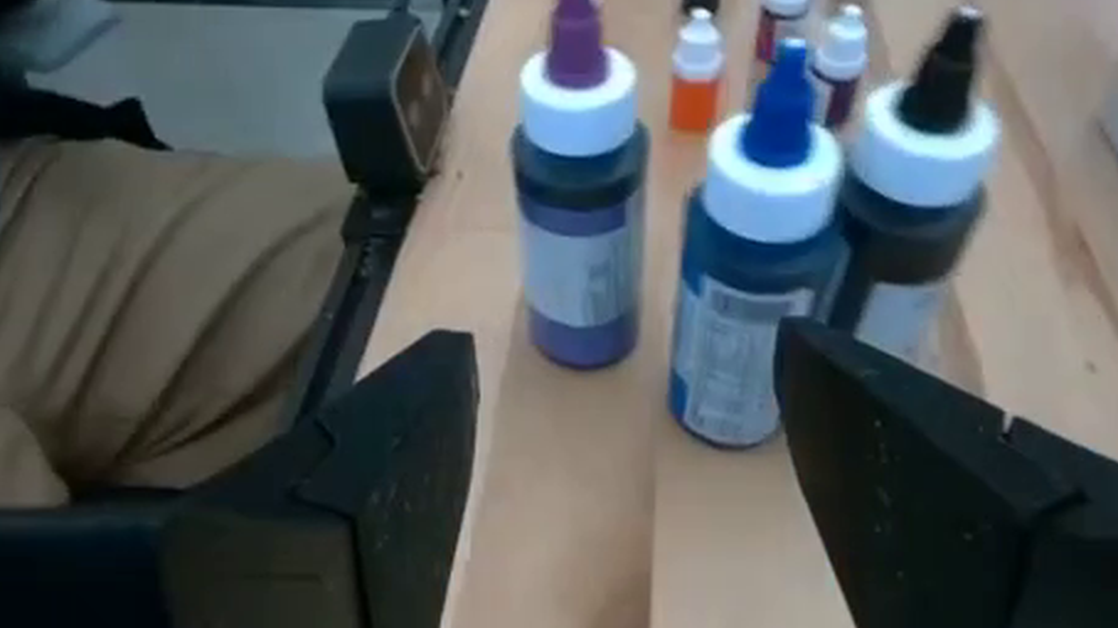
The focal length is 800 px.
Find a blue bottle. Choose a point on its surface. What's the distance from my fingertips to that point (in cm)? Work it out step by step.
Where the fingertips would meet: pixel (631, 347), depth ≈ 10.9 cm
Blue bottle: pixel (764, 247), depth ≈ 16.9 cm
Forward = object depth − fingertip depth = 16.9 − 10.9 = 6.0 cm
Right of the fingertips ≈ 3.4 cm
Down from the fingertips ≈ -1.1 cm
Distance = √(forward² + right² + down²) = √(6.0² + 3.4² + (-1.1)²) = 7.0 cm
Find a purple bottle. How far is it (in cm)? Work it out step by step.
Pixel: (579, 141)
Edge pixels: (513, 166), (643, 166)
Span in pixels = 643 − 513 = 130 px
Real span ≈ 3.2 cm
Distance = focal length × real span ÷ span in pixels = 800 × 3.2 ÷ 130 = 19.7 cm
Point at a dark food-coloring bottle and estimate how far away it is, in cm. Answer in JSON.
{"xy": [924, 148], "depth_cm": 16.4}
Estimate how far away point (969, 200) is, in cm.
17.4
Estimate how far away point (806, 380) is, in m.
0.096
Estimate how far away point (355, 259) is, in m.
0.281
